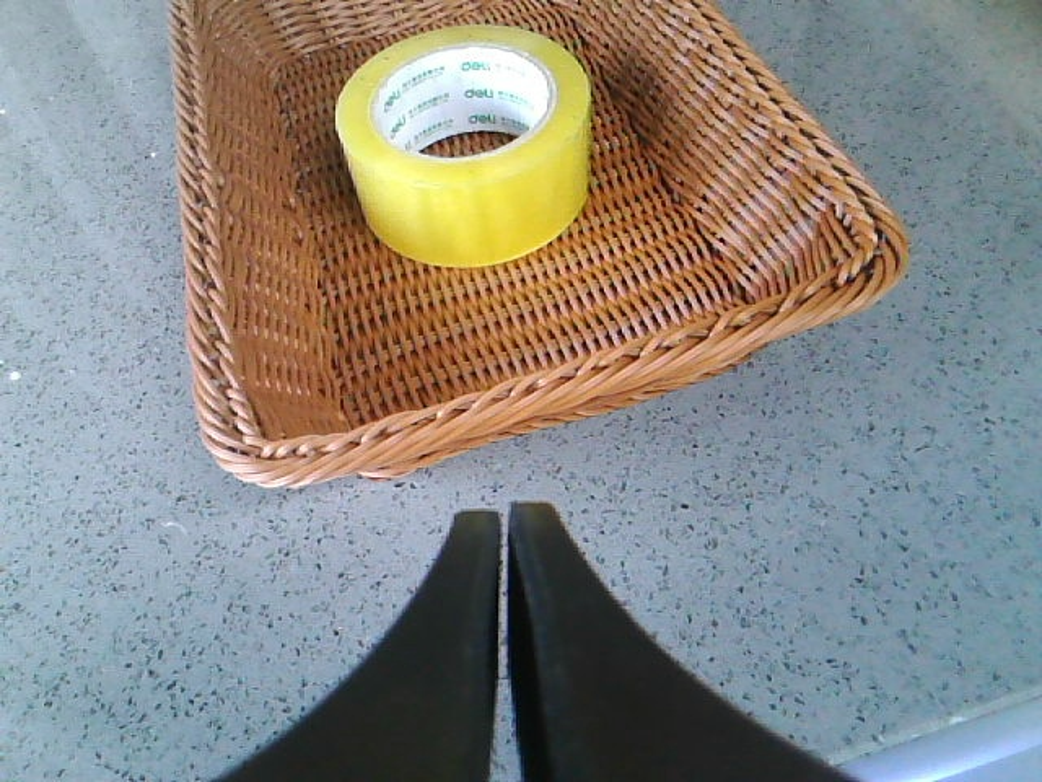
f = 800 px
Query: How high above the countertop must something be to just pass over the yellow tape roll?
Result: 6.0 cm
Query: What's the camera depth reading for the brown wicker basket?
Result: 34.3 cm
